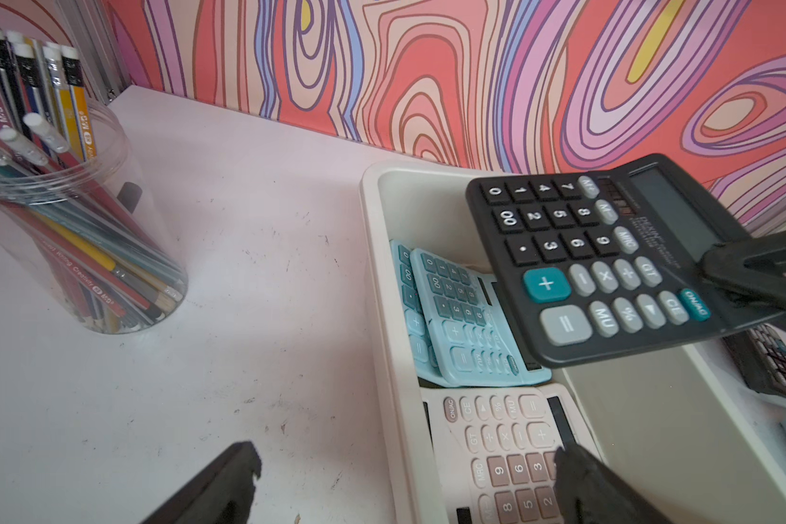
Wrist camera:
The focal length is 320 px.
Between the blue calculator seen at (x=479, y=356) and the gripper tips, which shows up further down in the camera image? the gripper tips
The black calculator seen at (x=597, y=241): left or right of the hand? right
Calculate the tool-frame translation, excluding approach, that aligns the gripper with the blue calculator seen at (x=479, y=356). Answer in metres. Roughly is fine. right 0.06 m, then down 0.08 m
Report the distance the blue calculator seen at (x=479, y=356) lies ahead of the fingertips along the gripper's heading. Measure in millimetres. 147 mm
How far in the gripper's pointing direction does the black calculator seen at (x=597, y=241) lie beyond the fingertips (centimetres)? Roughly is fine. 11 cm
